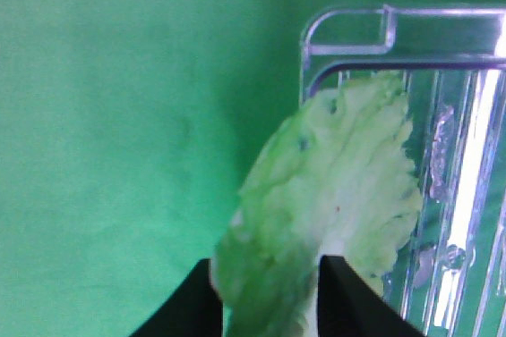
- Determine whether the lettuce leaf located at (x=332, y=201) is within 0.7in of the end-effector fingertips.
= no
